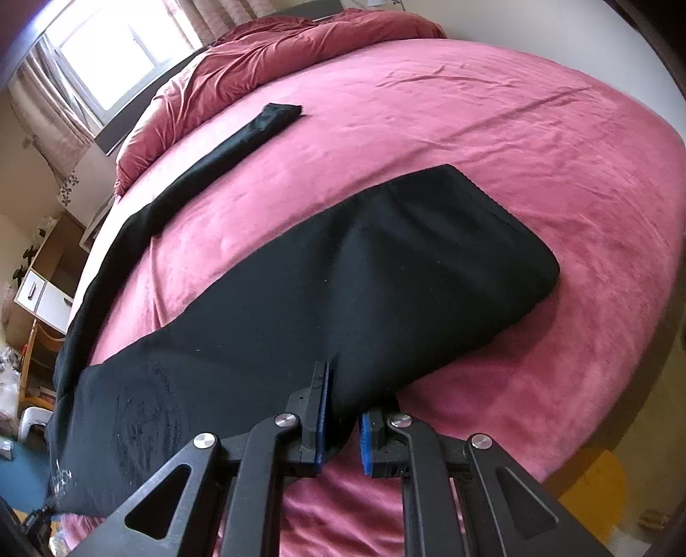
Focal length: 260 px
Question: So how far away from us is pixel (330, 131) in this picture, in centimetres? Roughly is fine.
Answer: That's 32 centimetres.

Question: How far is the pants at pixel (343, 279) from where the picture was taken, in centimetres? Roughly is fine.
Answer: 15 centimetres.

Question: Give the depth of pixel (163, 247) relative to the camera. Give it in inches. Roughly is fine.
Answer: Roughly 13 inches from the viewpoint.

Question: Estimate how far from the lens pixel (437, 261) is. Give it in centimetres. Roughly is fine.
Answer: Pixel (437, 261) sits about 13 centimetres away.

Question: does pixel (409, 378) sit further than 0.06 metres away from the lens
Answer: Yes

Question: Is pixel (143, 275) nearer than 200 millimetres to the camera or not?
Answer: No

